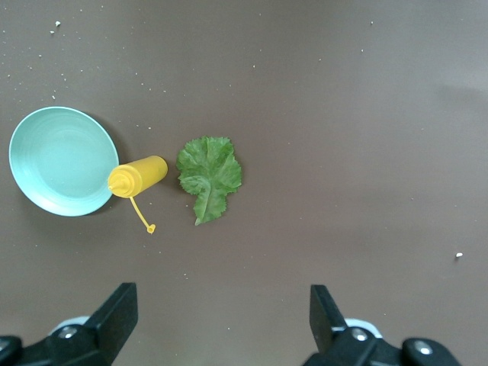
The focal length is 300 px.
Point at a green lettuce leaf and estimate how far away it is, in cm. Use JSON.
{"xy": [210, 175], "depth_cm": 54.1}
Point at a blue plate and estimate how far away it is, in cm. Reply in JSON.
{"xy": [63, 158], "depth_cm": 54.4}
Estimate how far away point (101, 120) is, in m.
0.53
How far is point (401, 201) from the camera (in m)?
0.56
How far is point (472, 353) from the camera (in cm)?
62.3
